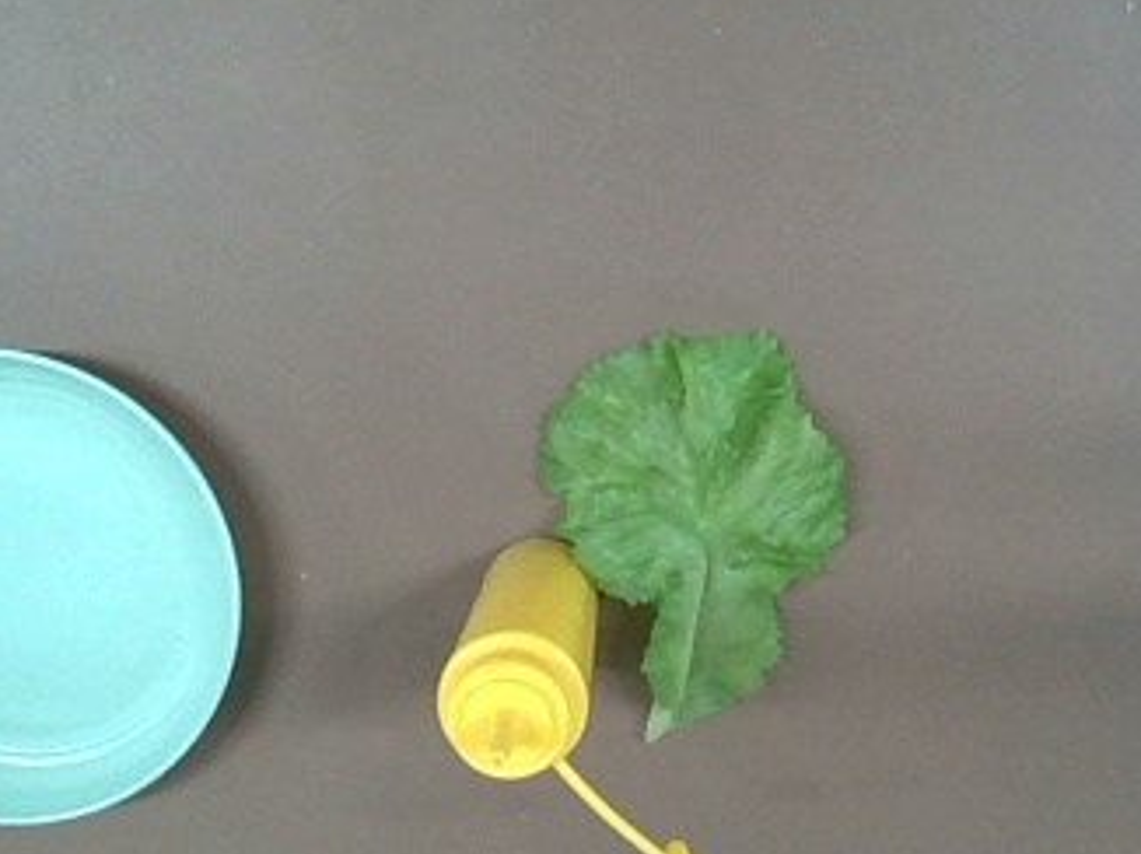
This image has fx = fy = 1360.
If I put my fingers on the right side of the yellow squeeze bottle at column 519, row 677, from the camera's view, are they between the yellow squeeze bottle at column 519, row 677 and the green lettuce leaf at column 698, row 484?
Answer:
yes
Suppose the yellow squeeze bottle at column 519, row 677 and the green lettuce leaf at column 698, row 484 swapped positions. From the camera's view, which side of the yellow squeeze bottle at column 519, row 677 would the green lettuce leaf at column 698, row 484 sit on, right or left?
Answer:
left
